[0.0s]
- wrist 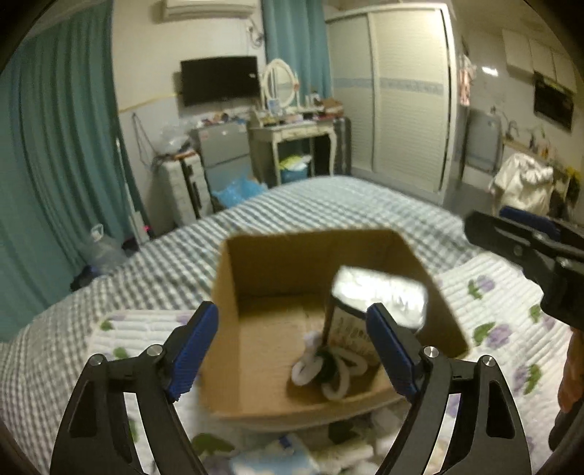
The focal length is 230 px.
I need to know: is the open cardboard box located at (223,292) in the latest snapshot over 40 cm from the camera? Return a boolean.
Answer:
false
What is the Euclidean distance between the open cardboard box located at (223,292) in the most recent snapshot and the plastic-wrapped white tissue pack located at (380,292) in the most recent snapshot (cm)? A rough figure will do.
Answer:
15 cm
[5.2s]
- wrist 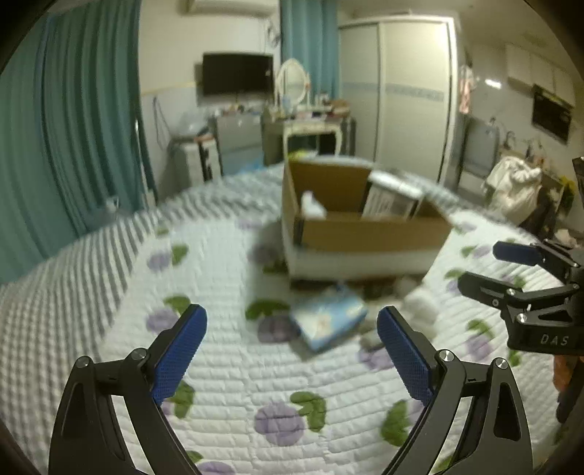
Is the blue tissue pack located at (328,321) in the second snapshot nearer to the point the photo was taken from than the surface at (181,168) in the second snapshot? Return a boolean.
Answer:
true
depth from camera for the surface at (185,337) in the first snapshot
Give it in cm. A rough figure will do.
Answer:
8 cm
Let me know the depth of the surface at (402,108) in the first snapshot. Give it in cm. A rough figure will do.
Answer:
167 cm
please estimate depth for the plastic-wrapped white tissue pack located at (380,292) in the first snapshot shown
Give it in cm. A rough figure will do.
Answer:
17 cm
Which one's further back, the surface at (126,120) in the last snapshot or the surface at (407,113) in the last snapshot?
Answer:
the surface at (407,113) in the last snapshot
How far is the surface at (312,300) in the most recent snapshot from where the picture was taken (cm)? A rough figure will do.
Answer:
24 cm
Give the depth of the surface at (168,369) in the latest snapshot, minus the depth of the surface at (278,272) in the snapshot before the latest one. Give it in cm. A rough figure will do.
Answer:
-21 cm
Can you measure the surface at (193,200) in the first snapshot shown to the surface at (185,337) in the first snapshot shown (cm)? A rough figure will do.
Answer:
164 cm
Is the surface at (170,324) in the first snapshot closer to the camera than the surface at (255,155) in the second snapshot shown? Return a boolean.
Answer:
true
